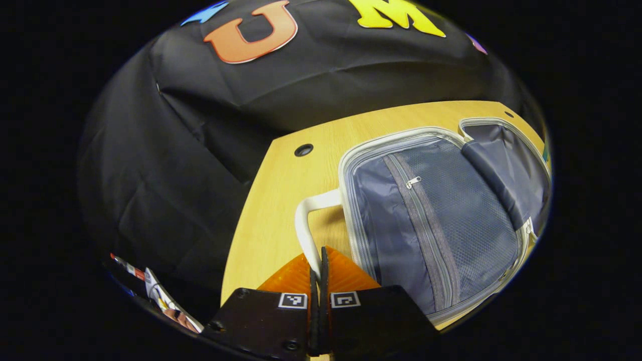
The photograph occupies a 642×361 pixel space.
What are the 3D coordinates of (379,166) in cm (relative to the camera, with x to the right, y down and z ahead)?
(8.3, -2.5, 21.0)

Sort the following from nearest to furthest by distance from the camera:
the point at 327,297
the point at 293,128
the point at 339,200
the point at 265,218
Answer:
the point at 327,297, the point at 339,200, the point at 265,218, the point at 293,128

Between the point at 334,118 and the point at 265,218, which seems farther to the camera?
the point at 334,118

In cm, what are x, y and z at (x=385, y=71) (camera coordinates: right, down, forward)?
(17.8, -34.2, 30.3)

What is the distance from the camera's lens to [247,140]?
0.479m

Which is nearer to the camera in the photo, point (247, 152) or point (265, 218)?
point (265, 218)

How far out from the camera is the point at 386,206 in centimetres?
17.4

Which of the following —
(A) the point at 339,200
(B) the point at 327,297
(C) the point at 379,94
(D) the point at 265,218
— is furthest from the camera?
(C) the point at 379,94

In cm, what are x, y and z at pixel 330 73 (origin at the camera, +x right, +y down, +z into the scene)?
(2.8, -32.3, 32.6)

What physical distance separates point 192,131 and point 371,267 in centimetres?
60.3

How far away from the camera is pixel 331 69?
12.46 inches

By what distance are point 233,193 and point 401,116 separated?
0.592m

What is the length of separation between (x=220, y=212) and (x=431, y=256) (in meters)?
0.578

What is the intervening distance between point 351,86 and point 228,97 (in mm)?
363

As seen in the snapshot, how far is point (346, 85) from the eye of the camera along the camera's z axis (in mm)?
350

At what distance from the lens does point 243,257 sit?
19.5cm

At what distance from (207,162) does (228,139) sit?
116mm

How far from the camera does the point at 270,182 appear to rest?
31.6 cm

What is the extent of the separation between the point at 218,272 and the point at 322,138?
643mm

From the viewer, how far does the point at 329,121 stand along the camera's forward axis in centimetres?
44.0

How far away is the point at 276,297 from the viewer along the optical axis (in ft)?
0.195

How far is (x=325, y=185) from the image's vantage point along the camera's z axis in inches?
10.14
